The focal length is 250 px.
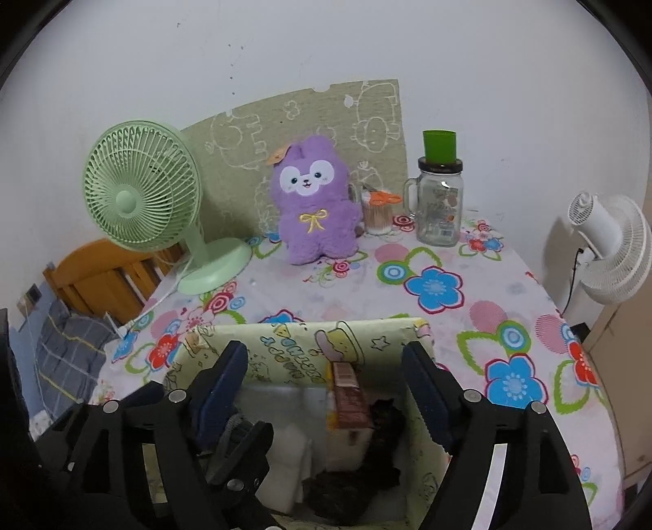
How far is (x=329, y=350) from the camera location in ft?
0.610

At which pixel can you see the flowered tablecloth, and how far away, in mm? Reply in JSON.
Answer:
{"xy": [450, 325], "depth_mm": 264}

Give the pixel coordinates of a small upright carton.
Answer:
[350, 395]

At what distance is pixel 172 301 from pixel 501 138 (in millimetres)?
741

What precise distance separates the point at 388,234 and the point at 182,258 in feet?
1.577

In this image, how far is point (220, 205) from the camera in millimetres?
505

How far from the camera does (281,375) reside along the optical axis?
0.699 ft

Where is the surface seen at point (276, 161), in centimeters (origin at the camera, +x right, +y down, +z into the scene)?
(-8.2, -20.5, 39.8)

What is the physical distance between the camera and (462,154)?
405 millimetres

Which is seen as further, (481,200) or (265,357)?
(481,200)

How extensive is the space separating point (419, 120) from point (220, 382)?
0.497 m

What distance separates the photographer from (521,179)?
410 mm

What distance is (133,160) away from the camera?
23.3 centimetres

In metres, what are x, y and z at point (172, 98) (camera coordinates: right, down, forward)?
(-0.312, -0.371, 0.344)

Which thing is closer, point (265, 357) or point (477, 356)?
point (265, 357)

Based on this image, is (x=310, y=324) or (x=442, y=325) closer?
(x=310, y=324)

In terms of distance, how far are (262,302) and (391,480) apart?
293mm

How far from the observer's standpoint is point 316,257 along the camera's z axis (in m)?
0.412

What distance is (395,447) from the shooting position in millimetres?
157
